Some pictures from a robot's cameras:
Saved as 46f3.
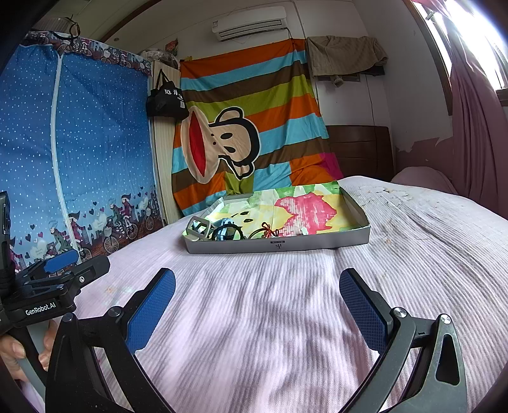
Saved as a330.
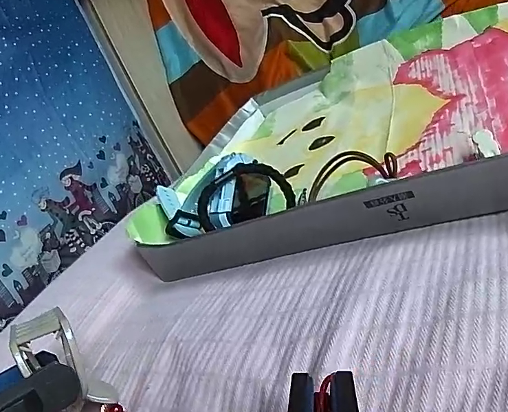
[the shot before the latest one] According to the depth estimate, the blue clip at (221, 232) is 35 centimeters from the camera.
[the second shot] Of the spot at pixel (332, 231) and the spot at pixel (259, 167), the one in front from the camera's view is the spot at pixel (332, 231).
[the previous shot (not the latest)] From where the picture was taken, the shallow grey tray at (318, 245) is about 31 centimeters away.
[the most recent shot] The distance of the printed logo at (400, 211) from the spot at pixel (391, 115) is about 15 centimeters.
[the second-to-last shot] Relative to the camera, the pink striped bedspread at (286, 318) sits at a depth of 19 centimeters.
